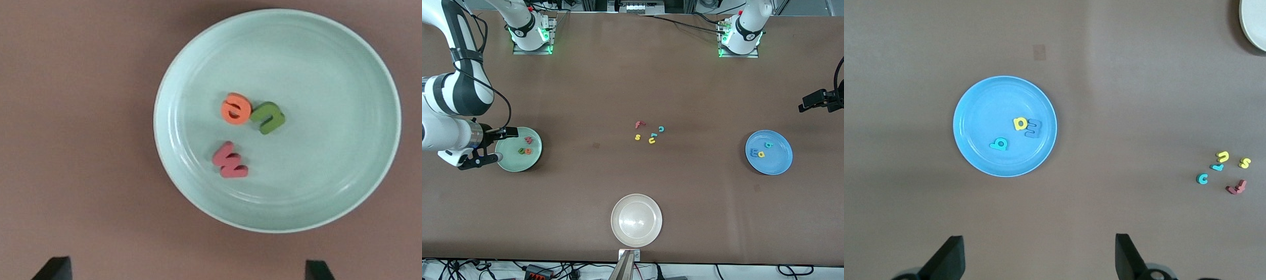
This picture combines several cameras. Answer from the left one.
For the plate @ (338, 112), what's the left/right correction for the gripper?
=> right: 11.3 centimetres
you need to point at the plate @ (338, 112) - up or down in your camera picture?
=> up
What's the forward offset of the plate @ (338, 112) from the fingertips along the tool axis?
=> 17.2 centimetres
